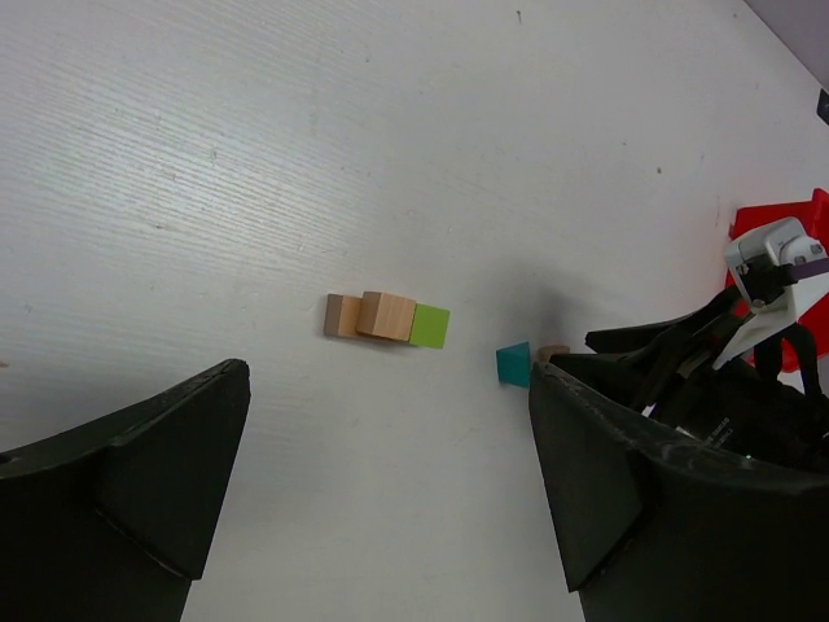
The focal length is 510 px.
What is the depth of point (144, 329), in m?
0.28
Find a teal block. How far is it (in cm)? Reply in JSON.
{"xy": [513, 359], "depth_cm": 39.2}
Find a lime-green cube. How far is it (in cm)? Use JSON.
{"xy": [430, 324], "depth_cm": 31.2}
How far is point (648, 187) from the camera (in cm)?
47.8
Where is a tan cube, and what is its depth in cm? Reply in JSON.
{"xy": [386, 314], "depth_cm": 29.7}
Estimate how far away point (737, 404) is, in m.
0.29
